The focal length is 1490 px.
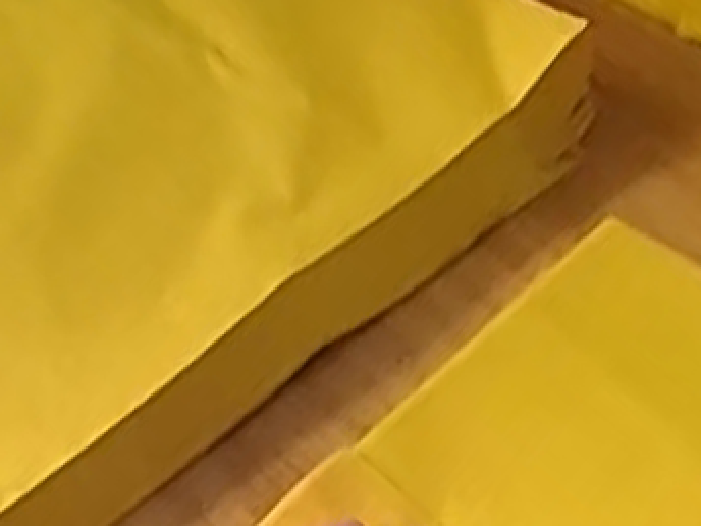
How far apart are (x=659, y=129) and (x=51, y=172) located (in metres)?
0.221

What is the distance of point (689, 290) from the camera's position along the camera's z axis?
20.10 inches

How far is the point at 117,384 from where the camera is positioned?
46.9 cm

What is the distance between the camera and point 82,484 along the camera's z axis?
46.1 cm

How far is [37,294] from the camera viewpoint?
1.603 feet

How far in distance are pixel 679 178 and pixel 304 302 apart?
15.0 cm

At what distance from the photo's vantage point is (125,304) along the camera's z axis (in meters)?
0.488

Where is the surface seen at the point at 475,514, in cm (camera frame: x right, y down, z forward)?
(3.9, 7.9, 46.9)

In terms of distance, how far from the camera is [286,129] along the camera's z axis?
21.00 inches

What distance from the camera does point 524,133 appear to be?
539 mm

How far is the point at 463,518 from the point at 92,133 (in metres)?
0.190

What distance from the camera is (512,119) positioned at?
1.752 ft

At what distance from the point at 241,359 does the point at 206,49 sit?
13.4 cm

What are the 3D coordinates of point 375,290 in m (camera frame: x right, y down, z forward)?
(0.008, 0.009, 0.513)

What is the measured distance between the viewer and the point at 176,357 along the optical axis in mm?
475

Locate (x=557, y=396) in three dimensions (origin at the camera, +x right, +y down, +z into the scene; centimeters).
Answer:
(6.6, 4.3, 49.0)

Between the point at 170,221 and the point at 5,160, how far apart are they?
66 mm

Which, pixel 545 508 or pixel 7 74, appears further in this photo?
pixel 7 74

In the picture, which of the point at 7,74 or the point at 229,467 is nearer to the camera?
the point at 229,467

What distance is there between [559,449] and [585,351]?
37 millimetres

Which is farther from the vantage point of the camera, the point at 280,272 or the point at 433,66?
the point at 433,66
